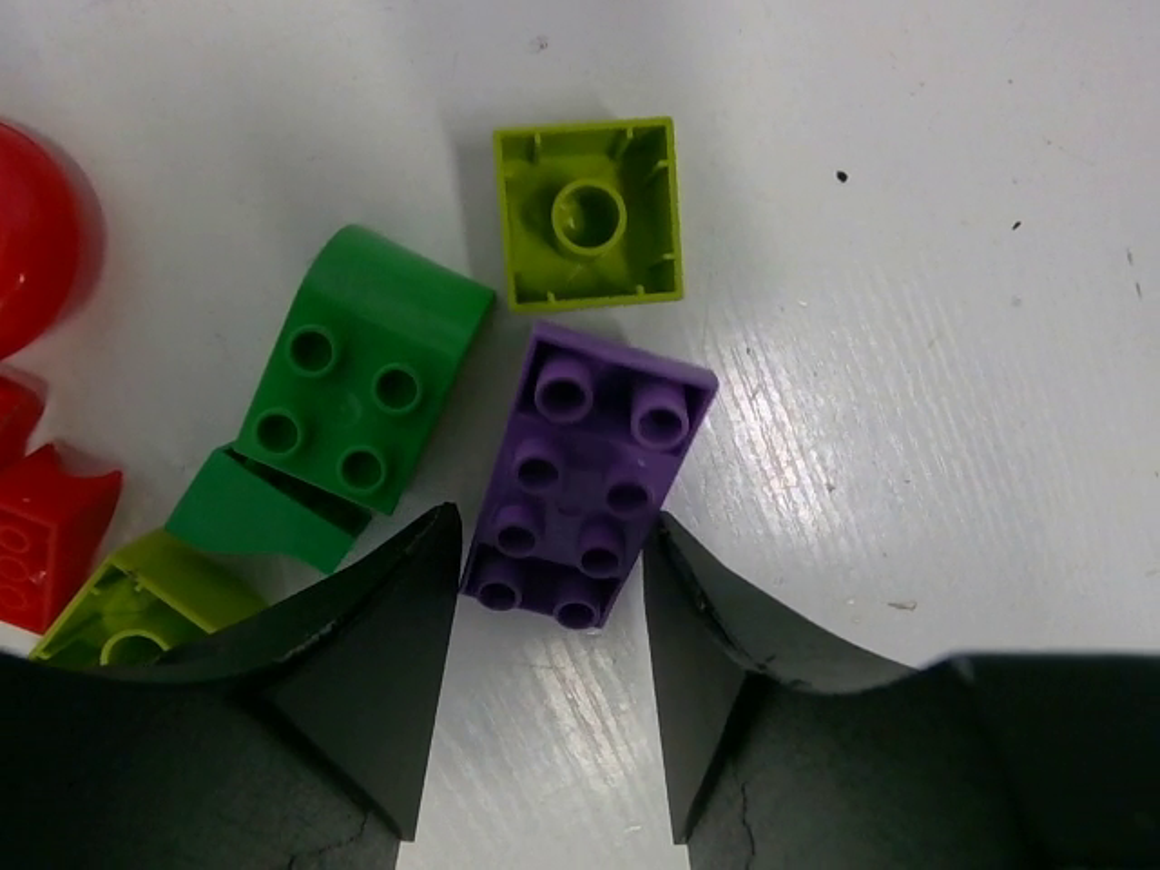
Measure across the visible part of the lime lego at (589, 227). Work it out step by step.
Real size ≈ 3.1 cm
Endpoints: (583, 123), (595, 306)
Apparent size = √((595 − 583)² + (306 − 123)²) = 183 px
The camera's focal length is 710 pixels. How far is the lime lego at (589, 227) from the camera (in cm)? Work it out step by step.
Distance from the camera = focal length × real size / apparent size = 710 × 3.1 / 183 = 12.0 cm
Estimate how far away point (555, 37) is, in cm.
13.8
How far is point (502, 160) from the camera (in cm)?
12.4
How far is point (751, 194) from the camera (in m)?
0.146
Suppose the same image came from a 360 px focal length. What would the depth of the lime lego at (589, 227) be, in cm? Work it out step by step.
Distance from the camera = focal length × real size / apparent size = 360 × 3.1 / 183 = 6.1 cm
